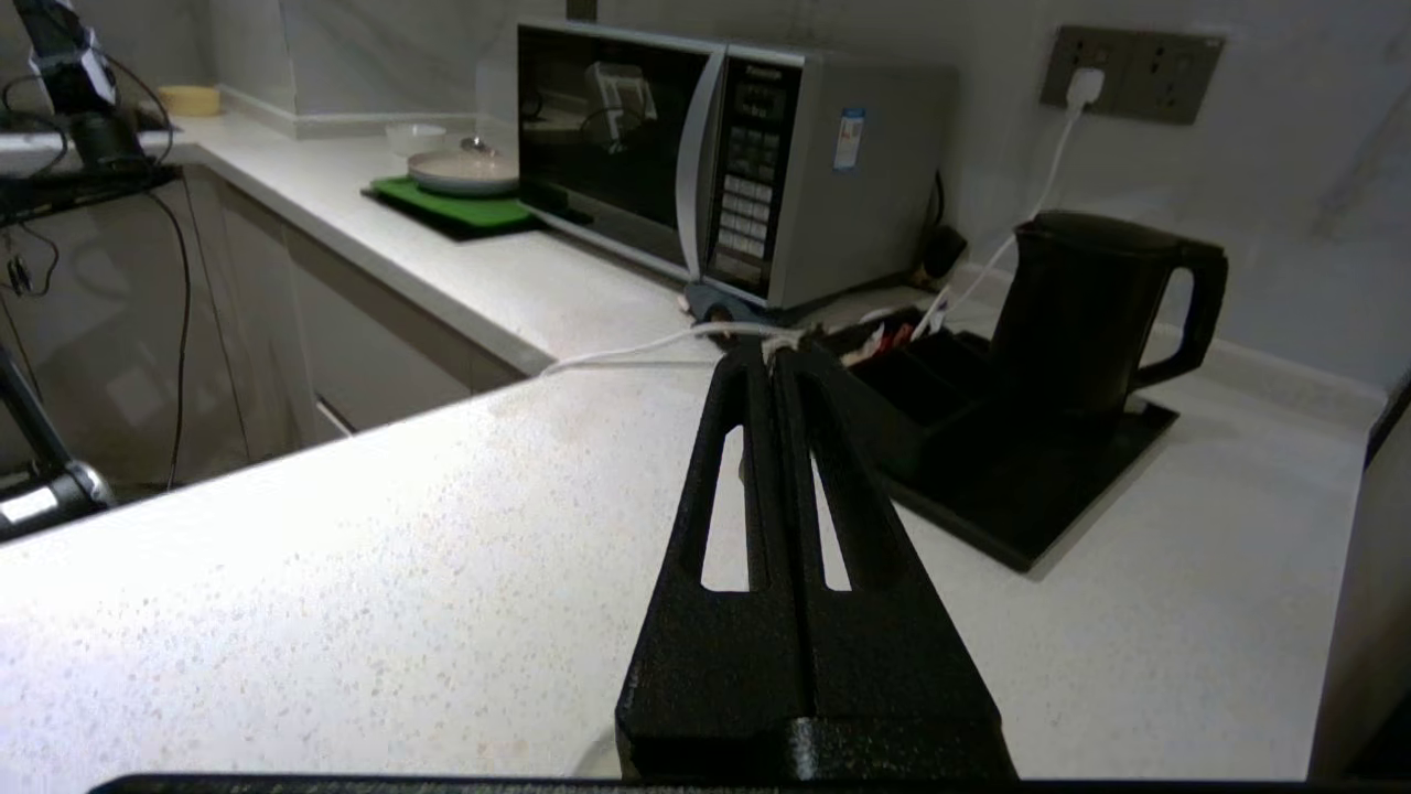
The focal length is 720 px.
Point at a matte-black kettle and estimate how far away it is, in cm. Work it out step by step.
Pixel: (1099, 263)
Opposite edges: (1006, 299), (1210, 343)
Size in pixels = √((1210 - 1006)² + (343 - 299)²) = 209 px
True size ≈ 18.4 cm
Depth = focal length × true size / size in pixels = 720 × 18.4 / 209 = 63.4 cm
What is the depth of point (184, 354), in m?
1.515
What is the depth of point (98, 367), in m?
1.414
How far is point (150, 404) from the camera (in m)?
1.509
